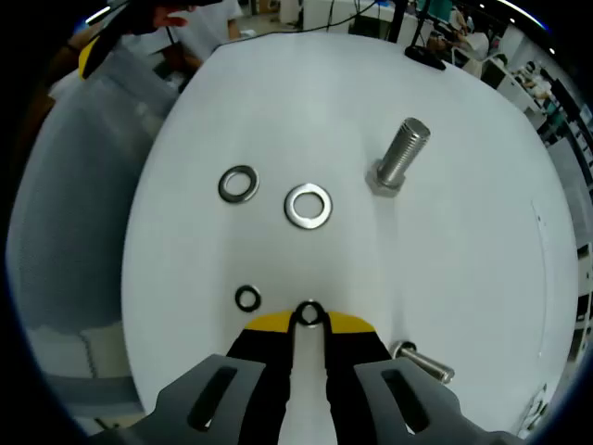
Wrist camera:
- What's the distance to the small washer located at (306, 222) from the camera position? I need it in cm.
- 14.0 cm
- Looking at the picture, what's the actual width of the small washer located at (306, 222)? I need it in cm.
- 3.5 cm
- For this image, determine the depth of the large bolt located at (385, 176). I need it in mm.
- 136 mm
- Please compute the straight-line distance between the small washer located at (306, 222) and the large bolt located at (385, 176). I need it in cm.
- 7.0 cm
